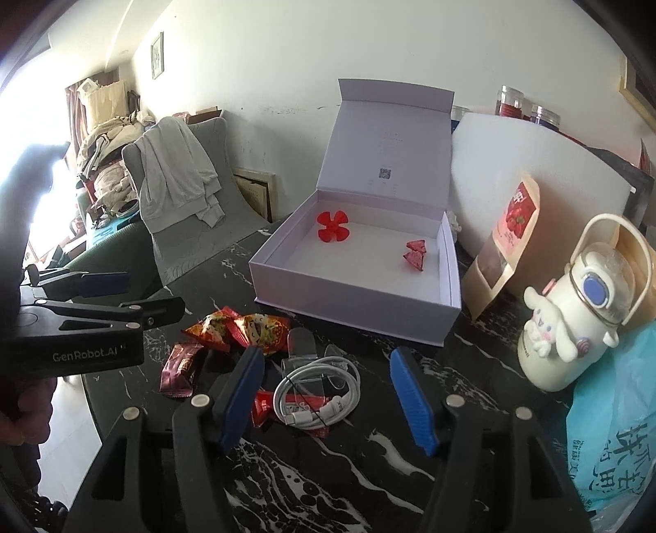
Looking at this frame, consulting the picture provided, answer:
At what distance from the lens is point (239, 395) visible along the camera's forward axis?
0.081 meters

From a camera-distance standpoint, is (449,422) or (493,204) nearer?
(449,422)

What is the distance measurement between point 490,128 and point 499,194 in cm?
12.1

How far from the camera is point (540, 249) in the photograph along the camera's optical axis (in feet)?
0.809

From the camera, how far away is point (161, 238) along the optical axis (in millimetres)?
747

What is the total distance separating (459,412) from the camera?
0.067 m

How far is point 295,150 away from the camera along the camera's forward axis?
795 millimetres

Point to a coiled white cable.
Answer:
[316, 394]

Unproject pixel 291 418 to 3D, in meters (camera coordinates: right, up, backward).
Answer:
(-0.027, -0.103, -0.171)

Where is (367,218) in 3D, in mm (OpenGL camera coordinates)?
(69, 111, -419)

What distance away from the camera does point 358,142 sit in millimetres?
403

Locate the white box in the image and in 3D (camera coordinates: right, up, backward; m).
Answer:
(357, 263), at (0.043, 0.029, -0.350)

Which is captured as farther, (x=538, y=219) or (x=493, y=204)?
(x=493, y=204)

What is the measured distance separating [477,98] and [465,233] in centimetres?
33.9

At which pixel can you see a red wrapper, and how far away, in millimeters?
[263,410], 182 millimeters

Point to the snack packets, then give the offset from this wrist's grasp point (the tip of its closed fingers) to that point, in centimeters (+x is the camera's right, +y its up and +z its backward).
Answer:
(242, 328), offset (-7.8, -0.5, -9.1)

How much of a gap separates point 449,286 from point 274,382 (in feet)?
0.708

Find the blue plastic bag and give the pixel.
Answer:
[615, 431]

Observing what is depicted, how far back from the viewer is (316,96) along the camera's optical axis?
619 millimetres

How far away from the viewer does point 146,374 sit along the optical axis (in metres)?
0.211

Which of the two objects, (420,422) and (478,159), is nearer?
(420,422)

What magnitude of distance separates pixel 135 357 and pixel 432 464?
0.735ft
